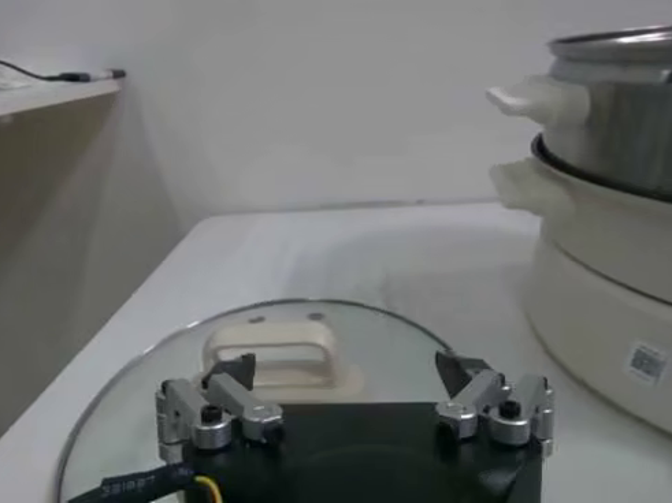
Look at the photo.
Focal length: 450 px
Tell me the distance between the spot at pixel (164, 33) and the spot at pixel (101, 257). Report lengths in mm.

384 mm

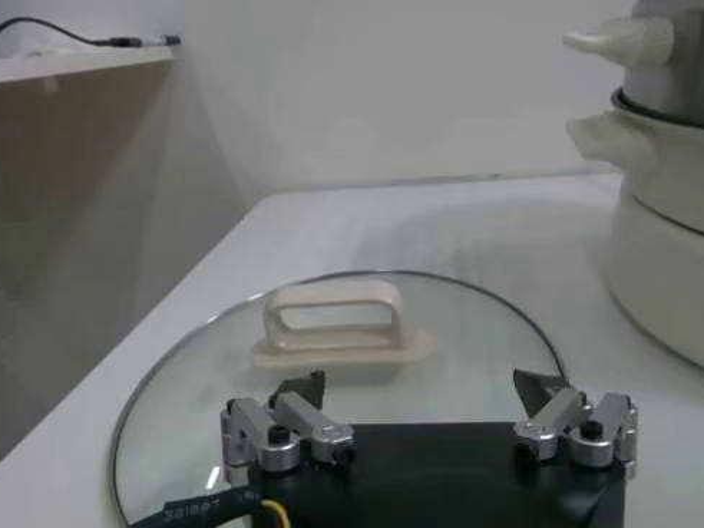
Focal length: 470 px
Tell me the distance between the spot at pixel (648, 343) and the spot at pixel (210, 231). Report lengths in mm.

643 mm

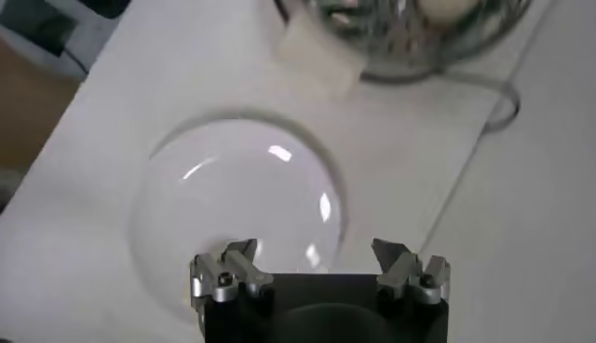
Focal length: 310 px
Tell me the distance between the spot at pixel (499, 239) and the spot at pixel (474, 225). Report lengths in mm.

64 mm

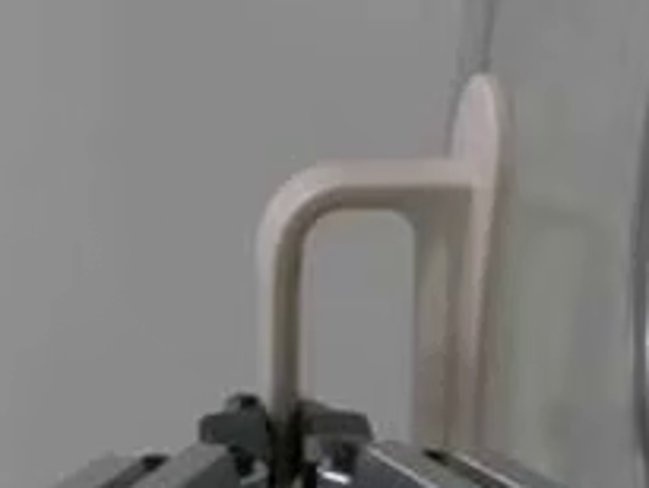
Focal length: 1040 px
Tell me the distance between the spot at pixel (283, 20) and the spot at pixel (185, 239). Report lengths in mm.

129 mm

